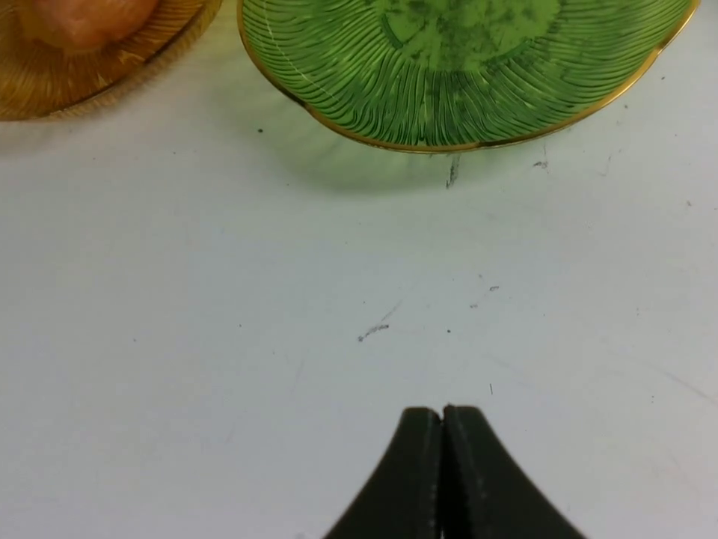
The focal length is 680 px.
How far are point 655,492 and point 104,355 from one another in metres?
0.283

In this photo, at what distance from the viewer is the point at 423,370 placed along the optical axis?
0.326 m

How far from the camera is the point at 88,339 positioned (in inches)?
15.06

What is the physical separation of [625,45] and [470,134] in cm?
9.2

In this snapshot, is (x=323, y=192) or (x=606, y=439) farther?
(x=323, y=192)

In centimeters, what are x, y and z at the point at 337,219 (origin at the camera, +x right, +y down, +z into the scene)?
(-1.1, -2.7, 36.6)

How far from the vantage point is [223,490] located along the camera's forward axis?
33.3 cm

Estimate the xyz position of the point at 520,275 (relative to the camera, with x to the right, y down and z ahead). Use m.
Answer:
(0.080, 0.003, 0.329)

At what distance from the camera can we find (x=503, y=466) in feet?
0.300

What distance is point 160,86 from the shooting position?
429mm

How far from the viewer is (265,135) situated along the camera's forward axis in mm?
397

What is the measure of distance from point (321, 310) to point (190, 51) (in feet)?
0.636

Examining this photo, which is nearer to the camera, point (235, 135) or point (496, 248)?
point (496, 248)

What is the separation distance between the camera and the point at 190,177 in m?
0.401

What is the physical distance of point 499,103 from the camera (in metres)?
0.354

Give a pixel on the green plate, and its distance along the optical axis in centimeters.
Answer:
(448, 74), 37.5 centimeters

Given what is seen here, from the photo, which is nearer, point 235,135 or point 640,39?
point 640,39

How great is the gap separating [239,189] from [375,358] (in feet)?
0.420
